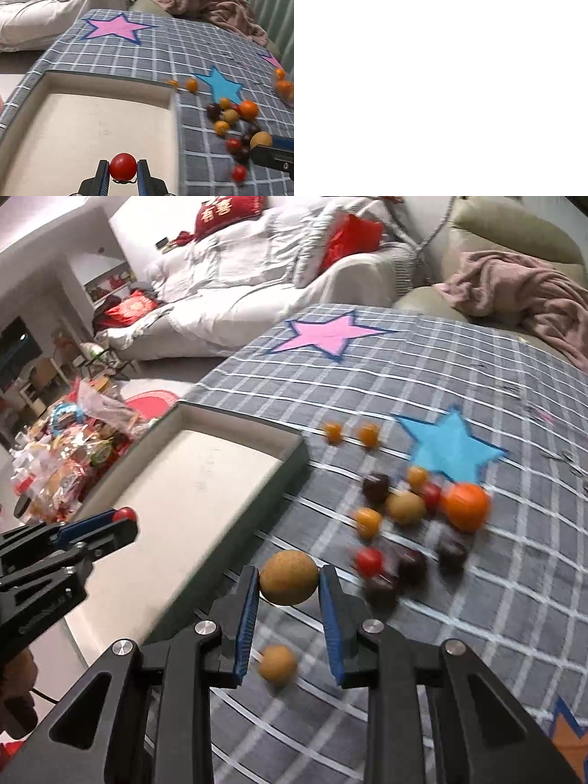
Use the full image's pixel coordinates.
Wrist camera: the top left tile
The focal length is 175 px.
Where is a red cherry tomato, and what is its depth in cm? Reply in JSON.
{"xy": [122, 170], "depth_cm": 11.5}
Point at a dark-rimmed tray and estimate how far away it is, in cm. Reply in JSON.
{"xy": [93, 125], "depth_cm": 23.4}
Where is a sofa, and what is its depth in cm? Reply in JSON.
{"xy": [22, 0], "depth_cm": 115.4}
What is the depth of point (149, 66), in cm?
33.2
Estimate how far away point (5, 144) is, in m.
0.185
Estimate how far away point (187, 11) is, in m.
0.784
